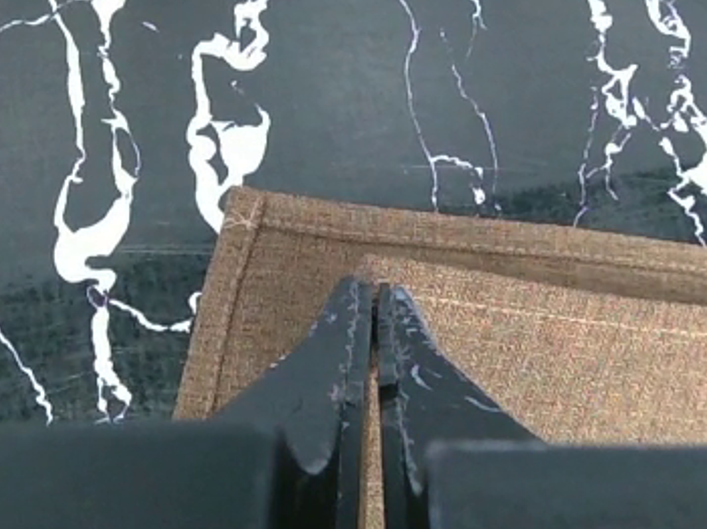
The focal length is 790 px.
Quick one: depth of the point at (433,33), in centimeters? 22.9 centimeters.
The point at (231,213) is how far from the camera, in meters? 0.217 meters.
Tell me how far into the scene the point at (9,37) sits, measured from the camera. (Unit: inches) 8.5 inches.
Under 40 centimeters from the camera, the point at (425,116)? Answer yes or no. Yes.
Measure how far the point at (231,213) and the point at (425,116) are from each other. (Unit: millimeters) 62 millimeters.
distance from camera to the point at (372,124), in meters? 0.225 meters.
